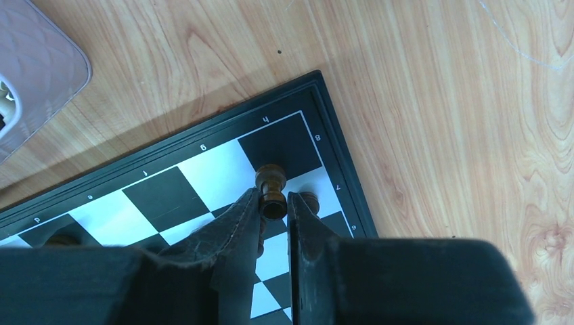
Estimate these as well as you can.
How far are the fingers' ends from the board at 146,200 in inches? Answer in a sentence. The board at 146,200 is located 2.9 in from the end effector's fingertips.
